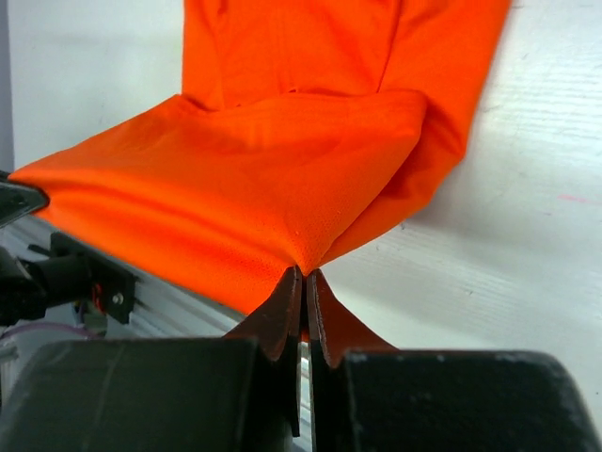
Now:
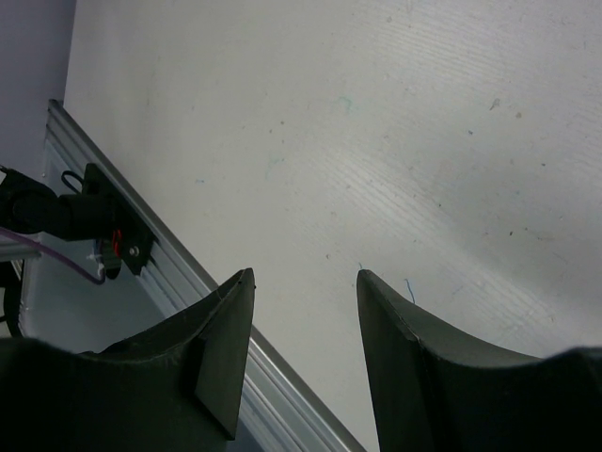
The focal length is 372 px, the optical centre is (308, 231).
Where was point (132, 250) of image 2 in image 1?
[115, 298]
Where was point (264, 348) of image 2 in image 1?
hidden
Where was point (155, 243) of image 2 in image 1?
[138, 283]
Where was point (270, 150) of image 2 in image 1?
hidden
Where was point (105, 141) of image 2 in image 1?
hidden
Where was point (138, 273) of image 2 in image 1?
[127, 321]
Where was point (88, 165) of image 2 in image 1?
[52, 235]
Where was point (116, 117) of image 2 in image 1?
hidden
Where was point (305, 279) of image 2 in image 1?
hidden
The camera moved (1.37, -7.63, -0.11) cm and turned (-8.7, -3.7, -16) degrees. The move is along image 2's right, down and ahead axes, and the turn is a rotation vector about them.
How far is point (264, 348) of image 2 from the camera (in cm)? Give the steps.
In image 1: hidden, so can't triangulate
Estimated depth ≈ 36.4 cm
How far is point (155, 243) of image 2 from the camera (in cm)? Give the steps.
In image 1: (138, 283)
Lens distortion: small
Corrected for the turn = (138, 283) rotated by (8.7, 3.7, 16) degrees = (166, 182)
Parallax in y = 182 - 243 = -61 px
Pixels from centre = 182 - 231 = -49 px
Depth = (focal length * move down - pixels from centre * move ahead) / parallax = (372 * (-7.63) - (-49) * (-0.11)) / (-61) = (-2838.36 - 5.39) / (-61) = -2843.75 / (-61) = 46.6 cm
